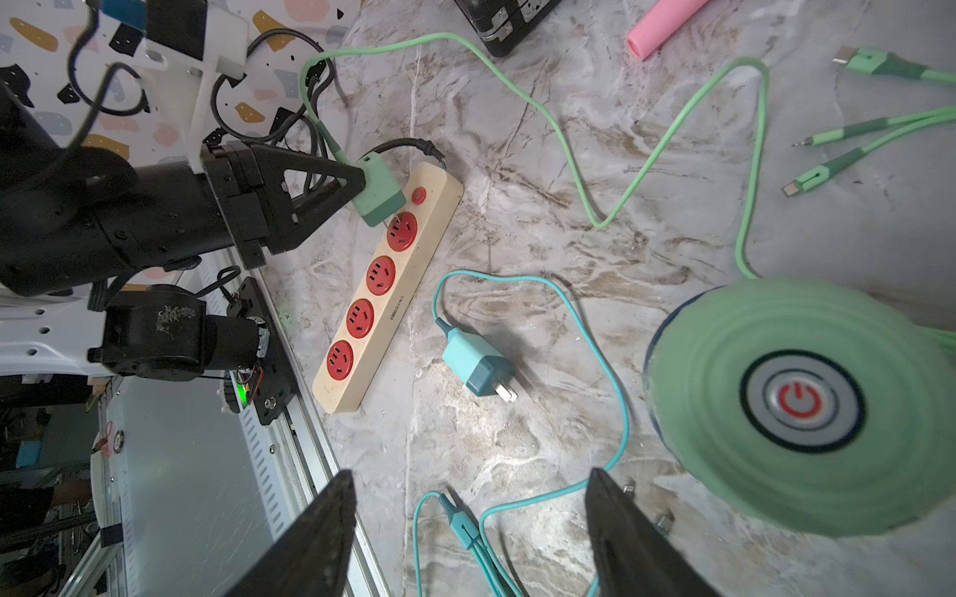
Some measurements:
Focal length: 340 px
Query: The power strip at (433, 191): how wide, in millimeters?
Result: Something like 48 millimeters.
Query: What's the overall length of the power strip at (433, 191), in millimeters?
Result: close to 246 millimeters
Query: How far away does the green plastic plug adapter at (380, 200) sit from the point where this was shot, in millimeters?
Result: Maybe 287 millimeters.
